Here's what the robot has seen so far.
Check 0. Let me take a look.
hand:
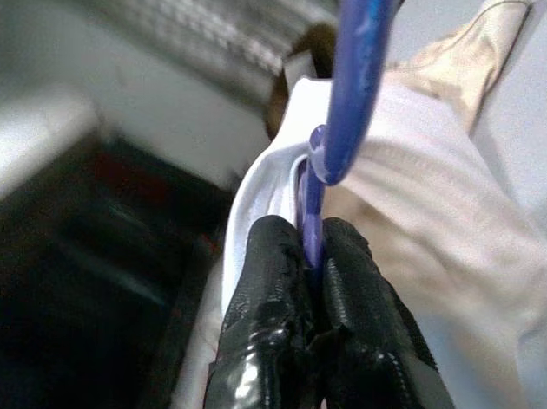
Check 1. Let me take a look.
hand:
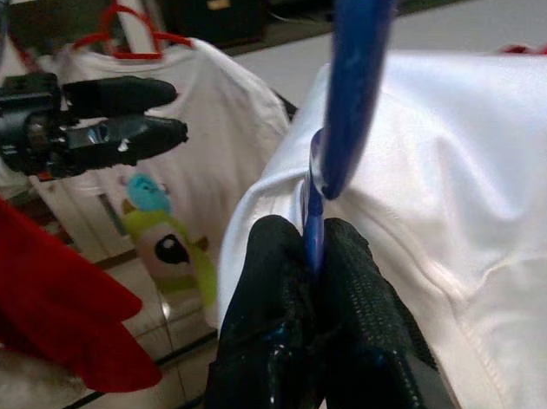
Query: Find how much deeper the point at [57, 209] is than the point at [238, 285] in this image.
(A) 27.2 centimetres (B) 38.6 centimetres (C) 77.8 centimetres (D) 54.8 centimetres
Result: (C) 77.8 centimetres
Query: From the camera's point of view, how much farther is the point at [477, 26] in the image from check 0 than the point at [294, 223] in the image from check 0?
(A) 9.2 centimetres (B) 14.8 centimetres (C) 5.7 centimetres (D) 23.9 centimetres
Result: (D) 23.9 centimetres
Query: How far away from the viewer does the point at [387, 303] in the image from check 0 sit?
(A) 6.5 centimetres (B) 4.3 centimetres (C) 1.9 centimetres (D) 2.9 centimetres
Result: (A) 6.5 centimetres
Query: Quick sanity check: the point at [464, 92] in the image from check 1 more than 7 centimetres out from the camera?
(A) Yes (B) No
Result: (A) Yes
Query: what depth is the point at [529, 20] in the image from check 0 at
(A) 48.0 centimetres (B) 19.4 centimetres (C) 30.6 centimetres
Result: (C) 30.6 centimetres
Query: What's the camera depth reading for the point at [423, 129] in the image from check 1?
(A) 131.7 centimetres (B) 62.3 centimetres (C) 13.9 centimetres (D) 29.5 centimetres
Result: (C) 13.9 centimetres
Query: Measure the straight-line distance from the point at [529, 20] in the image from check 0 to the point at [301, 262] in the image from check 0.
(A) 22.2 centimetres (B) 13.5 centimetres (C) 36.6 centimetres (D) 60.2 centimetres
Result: (C) 36.6 centimetres
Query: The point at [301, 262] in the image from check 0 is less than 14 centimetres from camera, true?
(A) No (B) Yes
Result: (B) Yes
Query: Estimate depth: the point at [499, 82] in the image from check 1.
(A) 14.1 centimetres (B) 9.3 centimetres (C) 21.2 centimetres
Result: (A) 14.1 centimetres
